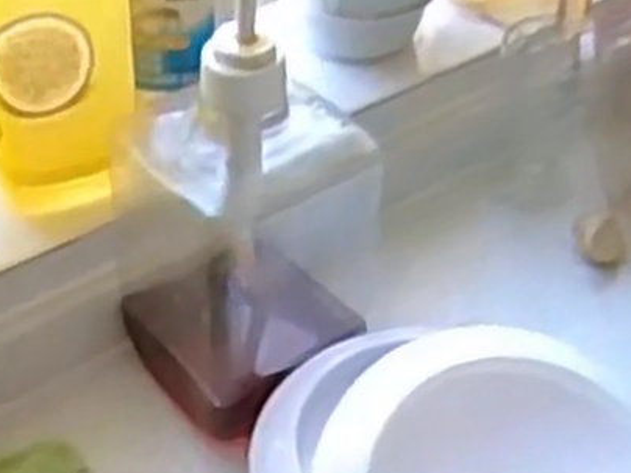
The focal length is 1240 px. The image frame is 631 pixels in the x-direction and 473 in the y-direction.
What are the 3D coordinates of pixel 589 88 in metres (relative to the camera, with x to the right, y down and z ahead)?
(0.166, -0.090, 0.771)

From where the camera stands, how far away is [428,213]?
2.733 ft

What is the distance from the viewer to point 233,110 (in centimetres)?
59.4

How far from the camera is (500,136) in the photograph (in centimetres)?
83.0

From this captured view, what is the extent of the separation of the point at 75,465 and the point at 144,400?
7.1 cm

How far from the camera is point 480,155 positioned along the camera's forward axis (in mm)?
832

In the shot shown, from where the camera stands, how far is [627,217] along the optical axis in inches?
31.83

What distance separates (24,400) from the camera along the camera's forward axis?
0.690 metres

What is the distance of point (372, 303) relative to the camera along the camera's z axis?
0.778 m

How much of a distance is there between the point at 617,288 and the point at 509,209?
0.309 feet

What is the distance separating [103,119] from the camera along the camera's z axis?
2.186 feet

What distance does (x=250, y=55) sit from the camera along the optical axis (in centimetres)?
57.0

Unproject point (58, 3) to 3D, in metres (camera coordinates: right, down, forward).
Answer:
(-0.131, -0.118, 0.623)

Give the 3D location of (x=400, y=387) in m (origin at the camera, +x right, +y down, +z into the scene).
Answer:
(0.037, 0.068, 0.558)

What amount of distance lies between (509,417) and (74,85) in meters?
0.280
